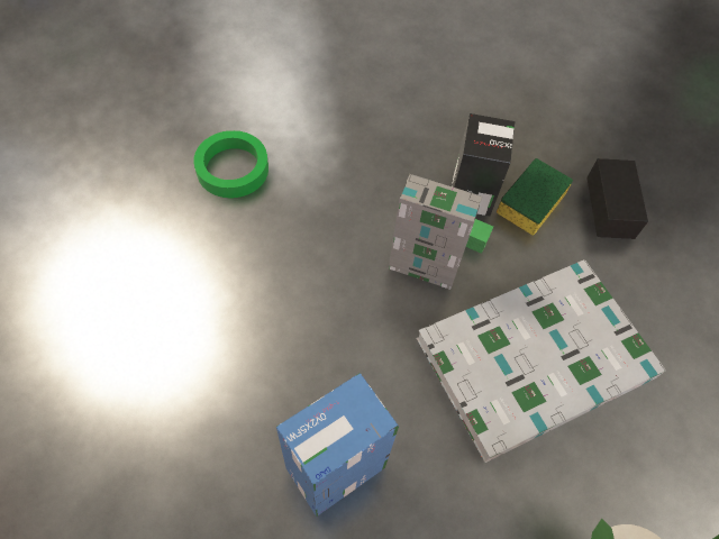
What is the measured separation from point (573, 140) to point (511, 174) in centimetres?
12.4

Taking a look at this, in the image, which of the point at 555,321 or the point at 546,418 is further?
the point at 555,321

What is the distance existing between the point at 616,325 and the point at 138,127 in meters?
0.729

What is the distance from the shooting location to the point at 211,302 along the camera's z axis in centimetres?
84.0

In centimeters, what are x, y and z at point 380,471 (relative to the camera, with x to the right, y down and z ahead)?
(2.4, 22.8, 74.0)

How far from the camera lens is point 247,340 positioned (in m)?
0.816

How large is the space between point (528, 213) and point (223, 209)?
1.381 feet

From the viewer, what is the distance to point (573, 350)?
0.800m

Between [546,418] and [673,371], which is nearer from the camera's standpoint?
[546,418]

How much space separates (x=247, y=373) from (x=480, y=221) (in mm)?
367

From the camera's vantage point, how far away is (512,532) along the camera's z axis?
71.7 cm

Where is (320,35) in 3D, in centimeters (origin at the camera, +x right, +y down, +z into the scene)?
(-6.5, -39.2, 109.3)

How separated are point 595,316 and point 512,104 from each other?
0.385 meters

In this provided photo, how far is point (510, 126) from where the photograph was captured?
852mm

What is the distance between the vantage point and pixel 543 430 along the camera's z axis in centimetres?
75.0

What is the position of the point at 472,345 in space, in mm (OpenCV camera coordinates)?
(138, 93, 798)

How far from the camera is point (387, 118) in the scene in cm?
100.8

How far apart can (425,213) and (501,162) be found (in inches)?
5.90

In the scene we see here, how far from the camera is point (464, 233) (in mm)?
747

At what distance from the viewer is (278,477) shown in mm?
735
